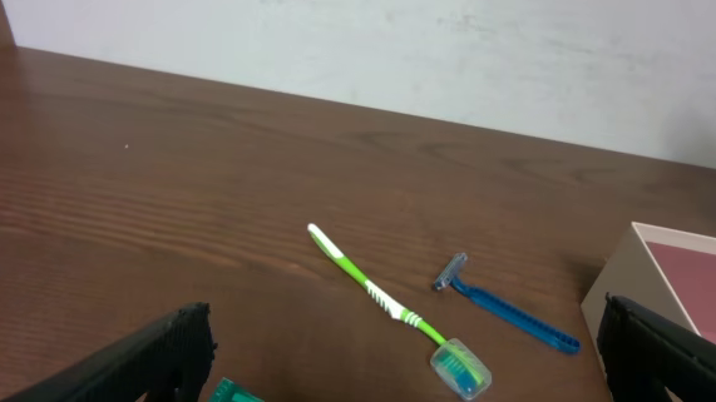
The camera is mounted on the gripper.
fingertip-to-green toothbrush distance (centimetres) ... 19
jaw tip to the blue razor distance (centimetres) ... 25
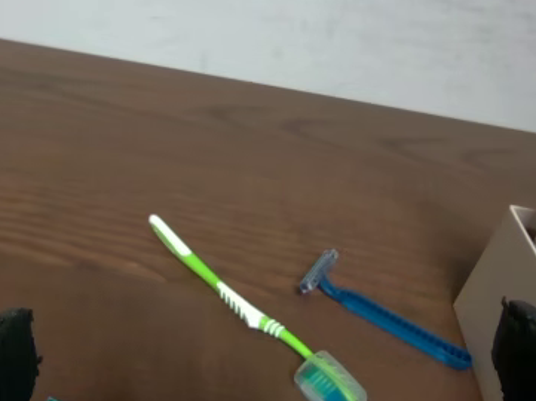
fingertip-to-blue razor distance (centimetres) ... 25
jaw tip to the green toothbrush distance (centimetres) ... 19
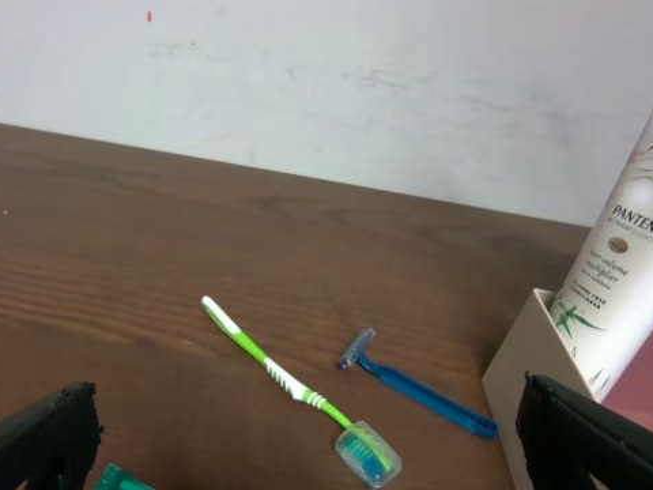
fingertip-to-green toothbrush distance (centimetres) ... 19
jaw tip to the blue razor distance (centimetres) ... 25
